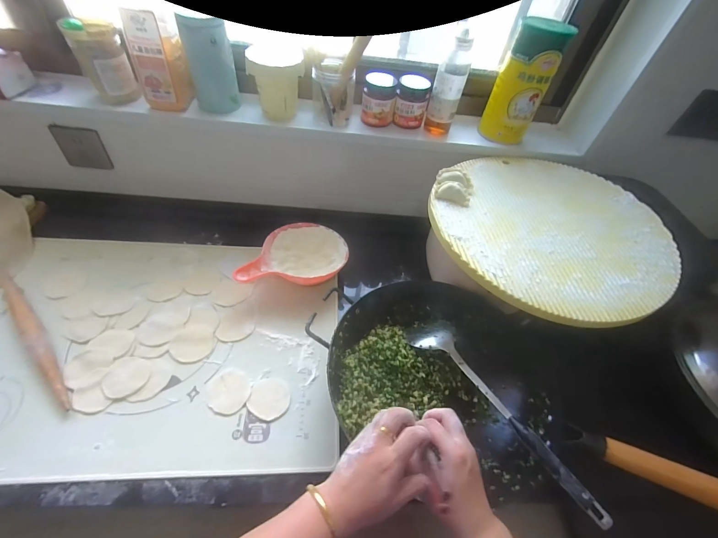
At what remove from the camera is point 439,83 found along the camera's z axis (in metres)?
0.624

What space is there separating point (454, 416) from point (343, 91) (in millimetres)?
604

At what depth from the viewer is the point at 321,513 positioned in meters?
0.310

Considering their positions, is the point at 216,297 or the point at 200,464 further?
the point at 216,297

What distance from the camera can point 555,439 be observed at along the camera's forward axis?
44.7 cm

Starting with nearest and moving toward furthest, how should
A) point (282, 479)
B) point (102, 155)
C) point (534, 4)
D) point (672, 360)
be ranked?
point (282, 479) → point (672, 360) → point (102, 155) → point (534, 4)

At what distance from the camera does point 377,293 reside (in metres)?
0.577

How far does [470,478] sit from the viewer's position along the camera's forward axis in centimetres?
33.0

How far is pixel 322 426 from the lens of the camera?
0.499 m

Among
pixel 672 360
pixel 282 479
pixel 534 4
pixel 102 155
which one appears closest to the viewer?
pixel 282 479

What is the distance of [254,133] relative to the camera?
740 mm

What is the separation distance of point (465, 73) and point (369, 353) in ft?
1.789

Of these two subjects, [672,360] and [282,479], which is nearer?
[282,479]

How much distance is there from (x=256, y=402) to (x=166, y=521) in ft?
0.564

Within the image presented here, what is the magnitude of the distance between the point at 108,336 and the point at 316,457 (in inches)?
16.41

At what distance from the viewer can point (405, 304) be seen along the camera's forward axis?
2.020 ft

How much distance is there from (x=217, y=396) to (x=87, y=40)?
0.651m

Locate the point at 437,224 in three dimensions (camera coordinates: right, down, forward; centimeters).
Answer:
(13.0, -7.4, 53.1)

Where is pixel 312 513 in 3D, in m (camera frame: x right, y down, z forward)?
(-0.044, 0.235, 0.310)

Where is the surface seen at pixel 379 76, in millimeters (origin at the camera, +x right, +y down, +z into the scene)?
(41, -384, 641)

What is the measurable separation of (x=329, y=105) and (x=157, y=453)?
667 millimetres

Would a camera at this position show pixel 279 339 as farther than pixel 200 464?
Yes

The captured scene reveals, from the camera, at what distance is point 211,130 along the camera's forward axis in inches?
27.98
